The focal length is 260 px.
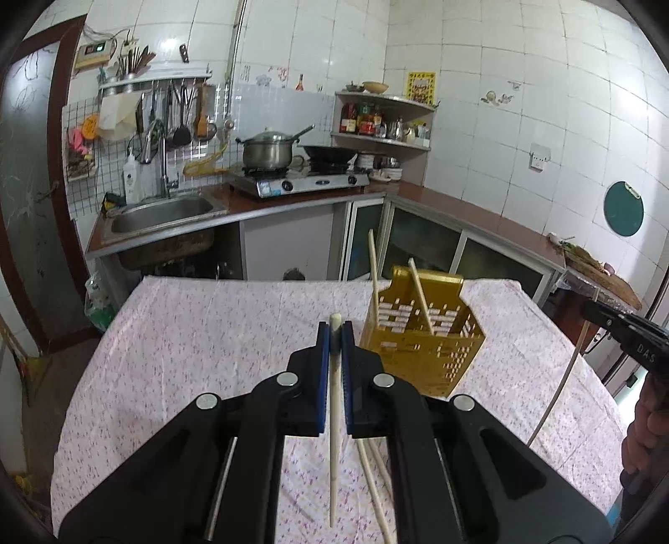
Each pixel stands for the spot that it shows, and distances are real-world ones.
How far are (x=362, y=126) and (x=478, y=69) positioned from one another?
1.01 meters

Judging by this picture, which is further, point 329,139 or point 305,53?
point 329,139

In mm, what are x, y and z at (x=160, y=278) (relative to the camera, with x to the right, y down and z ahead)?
(-400, 27, 498)

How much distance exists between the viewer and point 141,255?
75.9 cm

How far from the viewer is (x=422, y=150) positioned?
177.3cm

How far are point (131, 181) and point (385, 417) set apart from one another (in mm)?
1390

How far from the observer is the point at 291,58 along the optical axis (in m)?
1.23

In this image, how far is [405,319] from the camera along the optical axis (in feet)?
1.20

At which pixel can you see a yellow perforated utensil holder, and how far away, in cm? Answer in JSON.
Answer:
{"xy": [422, 339], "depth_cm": 28.6}

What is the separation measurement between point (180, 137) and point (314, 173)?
0.72 metres

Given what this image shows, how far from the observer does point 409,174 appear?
192.8cm

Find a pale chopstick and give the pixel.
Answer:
[333, 439]

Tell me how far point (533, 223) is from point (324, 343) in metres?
1.83

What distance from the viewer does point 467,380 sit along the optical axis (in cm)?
36.7

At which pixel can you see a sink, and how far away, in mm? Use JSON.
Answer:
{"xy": [162, 213], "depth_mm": 999}

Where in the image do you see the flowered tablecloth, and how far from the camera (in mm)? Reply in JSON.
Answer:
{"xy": [200, 334], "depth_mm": 390}

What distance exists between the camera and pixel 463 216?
1245 mm

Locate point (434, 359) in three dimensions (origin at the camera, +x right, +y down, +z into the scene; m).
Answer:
(0.129, 0.119, 0.301)

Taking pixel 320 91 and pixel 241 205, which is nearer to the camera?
pixel 241 205

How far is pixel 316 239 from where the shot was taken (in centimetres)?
135.9

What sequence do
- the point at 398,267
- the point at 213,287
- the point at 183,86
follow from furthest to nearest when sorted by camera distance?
the point at 183,86
the point at 213,287
the point at 398,267
